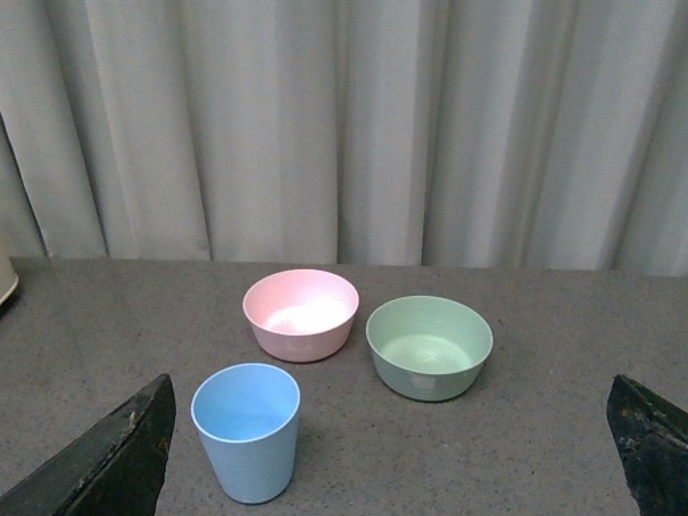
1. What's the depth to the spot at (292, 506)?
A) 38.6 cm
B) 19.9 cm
A) 38.6 cm
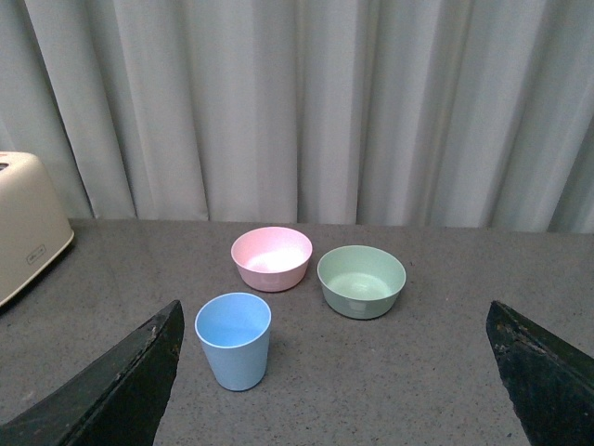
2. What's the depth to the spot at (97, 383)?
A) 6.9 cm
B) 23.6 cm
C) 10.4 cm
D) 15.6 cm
A) 6.9 cm
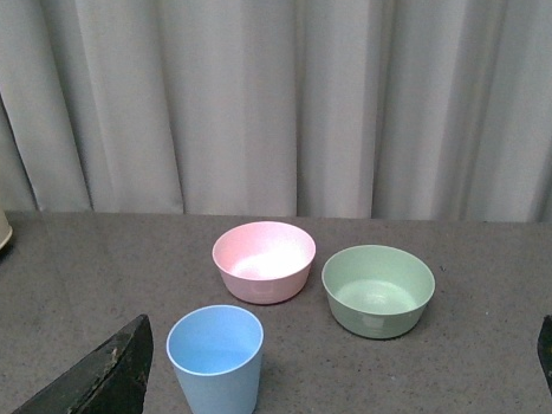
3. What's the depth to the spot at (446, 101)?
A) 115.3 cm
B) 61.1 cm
B) 61.1 cm
